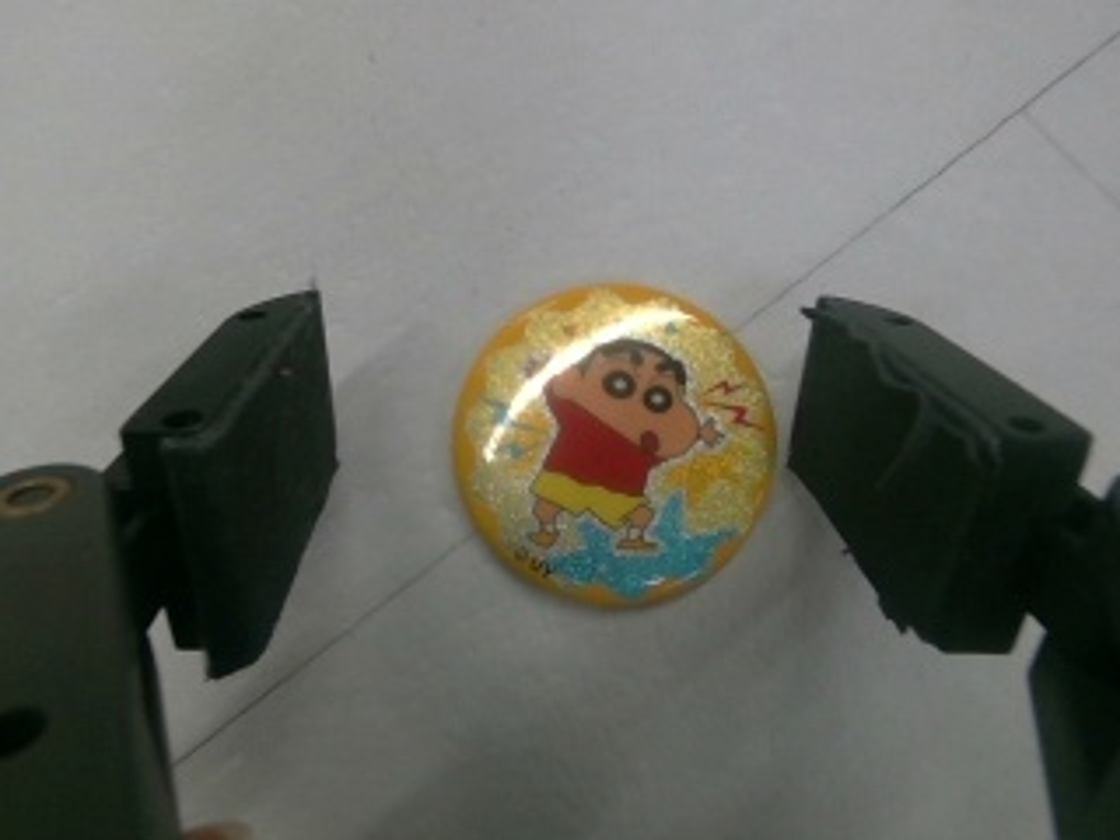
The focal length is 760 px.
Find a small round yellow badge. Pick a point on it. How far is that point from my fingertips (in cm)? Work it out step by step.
Where the fingertips would meet: pixel (548, 387), depth ≈ 10.8 cm
Small round yellow badge: pixel (614, 432), depth ≈ 10.1 cm
Ahead = object depth - fingertip depth = 10.1 - 10.8 = -0.7 cm
Right of the fingertips ≈ 0.8 cm
Down from the fingertips ≈ 0.6 cm
Straight-line distance = √(ahead² + right² + down²) = √((-0.7)² + 0.8² + 0.6²) = 1.2 cm
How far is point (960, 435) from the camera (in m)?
0.07
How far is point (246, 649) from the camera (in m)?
0.07
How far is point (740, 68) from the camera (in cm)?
11.5
